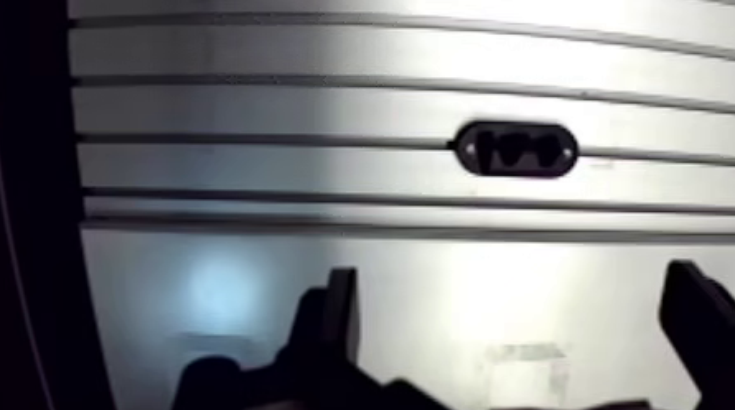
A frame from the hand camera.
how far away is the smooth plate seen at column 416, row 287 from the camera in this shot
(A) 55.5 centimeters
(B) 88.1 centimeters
(A) 55.5 centimeters
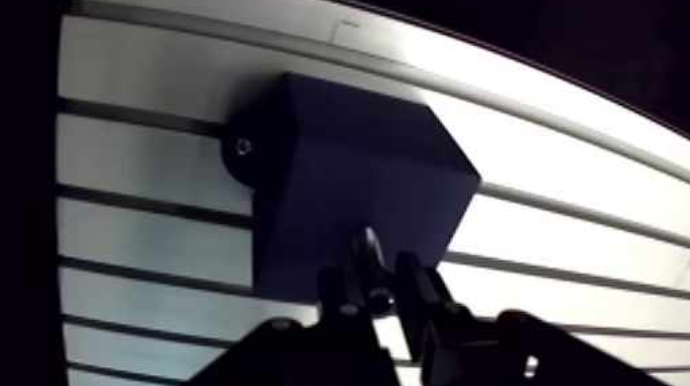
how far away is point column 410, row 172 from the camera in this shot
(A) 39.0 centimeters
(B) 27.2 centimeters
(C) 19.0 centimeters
(C) 19.0 centimeters
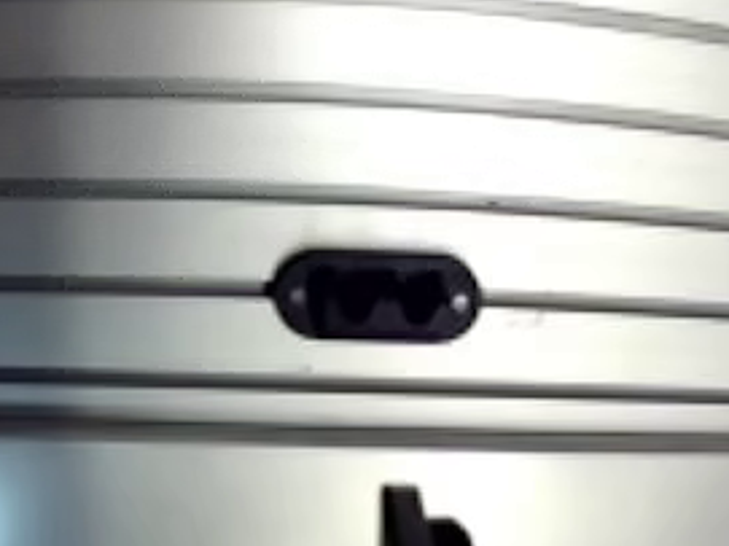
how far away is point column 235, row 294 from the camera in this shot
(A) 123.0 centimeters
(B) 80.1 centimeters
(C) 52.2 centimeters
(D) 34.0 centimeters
(C) 52.2 centimeters
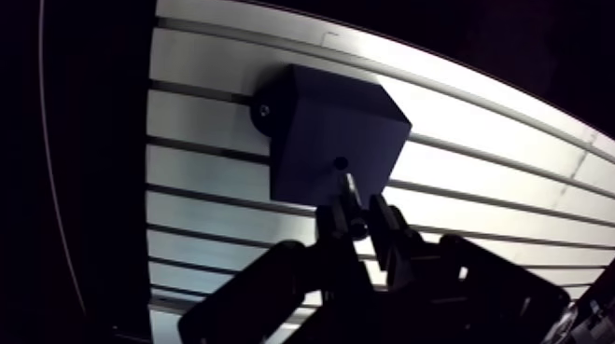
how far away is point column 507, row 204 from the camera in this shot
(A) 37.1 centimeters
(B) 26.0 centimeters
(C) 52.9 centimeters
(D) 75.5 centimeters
(A) 37.1 centimeters
